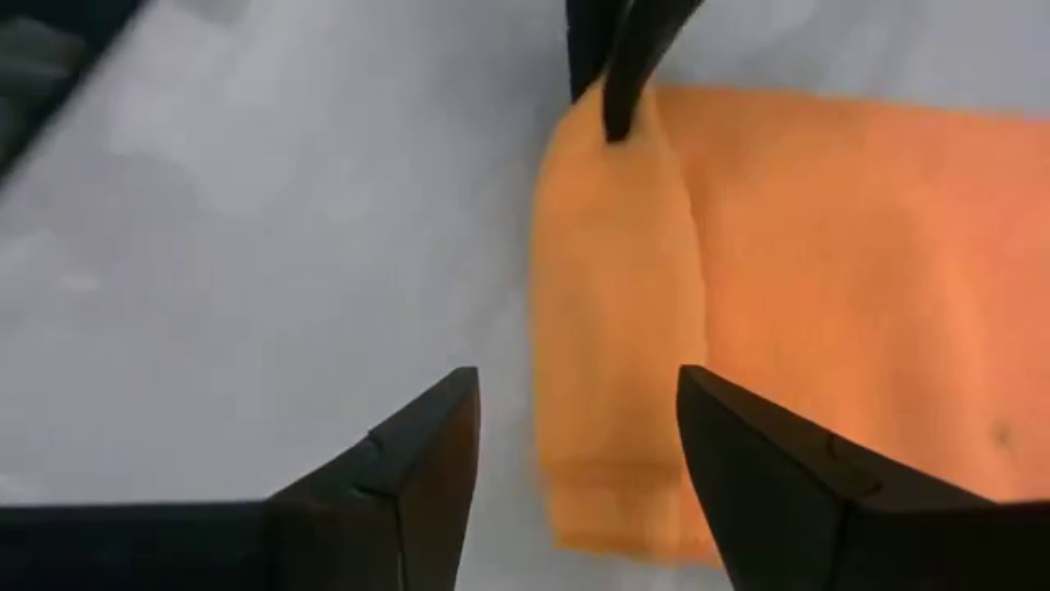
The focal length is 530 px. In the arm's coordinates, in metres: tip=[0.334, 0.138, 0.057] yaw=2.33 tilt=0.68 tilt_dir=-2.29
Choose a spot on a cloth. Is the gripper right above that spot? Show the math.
Cloth: pixel (796, 243)
Going straight down, the gripper lands at: (576, 414)
Error right in the image ≈ 0.076 m
Error up in the image ≈ 0.057 m
Image right, in the arm's axes = (cos(yaw), sin(yaw)) = (cos(2.33), sin(2.33)) = (-0.688, 0.725)
Image up, in the arm's axes = (-sin(yaw), cos(yaw)) = (-0.725, -0.688)
Move = error right × image right + error up × image up = 0.076 × (-0.688, 0.725) + 0.057 × (-0.725, -0.688) = (-0.094, 0.016) m
Target = tip + move = (0.334, 0.138) + (-0.094, 0.016) = (0.240, 0.154) m
Length of the move = √((-0.094)² + 0.016²) = 0.095 m
Lined up (within 0.02 m)? 0.095 ≥ 0.02, so no
